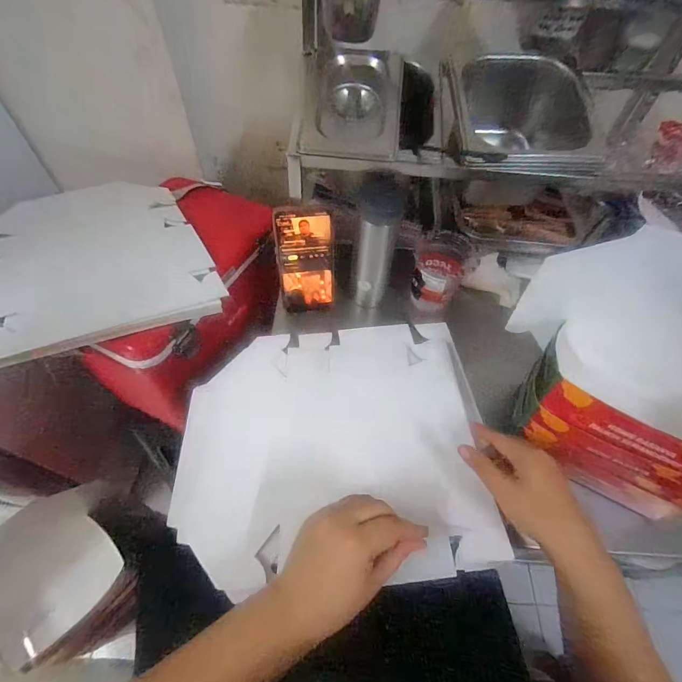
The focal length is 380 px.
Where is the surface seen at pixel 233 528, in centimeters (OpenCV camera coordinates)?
(-11.6, 20.2, 40.5)

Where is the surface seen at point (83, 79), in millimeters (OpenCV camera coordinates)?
(-423, -429, 617)

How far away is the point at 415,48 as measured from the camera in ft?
2.000

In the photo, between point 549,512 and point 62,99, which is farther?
point 62,99

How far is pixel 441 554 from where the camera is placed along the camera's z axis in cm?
39.5

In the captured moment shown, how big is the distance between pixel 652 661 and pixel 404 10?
0.824 meters

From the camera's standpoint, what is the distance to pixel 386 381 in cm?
51.0

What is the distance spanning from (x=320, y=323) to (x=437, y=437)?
0.257m

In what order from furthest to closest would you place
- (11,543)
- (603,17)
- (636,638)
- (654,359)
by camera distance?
1. (11,543)
2. (603,17)
3. (654,359)
4. (636,638)

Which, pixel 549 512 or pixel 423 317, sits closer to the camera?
pixel 549 512

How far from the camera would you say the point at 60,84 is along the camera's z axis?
623 millimetres

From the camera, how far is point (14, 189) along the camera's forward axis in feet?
2.392

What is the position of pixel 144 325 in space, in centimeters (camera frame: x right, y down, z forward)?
(-26.9, -2.2, 51.5)

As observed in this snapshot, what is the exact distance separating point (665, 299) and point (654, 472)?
0.565 ft

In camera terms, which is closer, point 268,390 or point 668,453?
point 668,453

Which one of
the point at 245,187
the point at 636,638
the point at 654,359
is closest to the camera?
the point at 636,638

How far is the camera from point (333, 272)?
539 mm

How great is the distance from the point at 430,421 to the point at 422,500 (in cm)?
9.7

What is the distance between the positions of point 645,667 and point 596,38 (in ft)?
2.271

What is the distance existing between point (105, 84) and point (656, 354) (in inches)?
34.41

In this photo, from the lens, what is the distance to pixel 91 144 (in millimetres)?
677

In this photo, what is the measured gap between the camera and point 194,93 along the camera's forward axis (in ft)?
2.269

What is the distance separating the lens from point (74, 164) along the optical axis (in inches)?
27.59
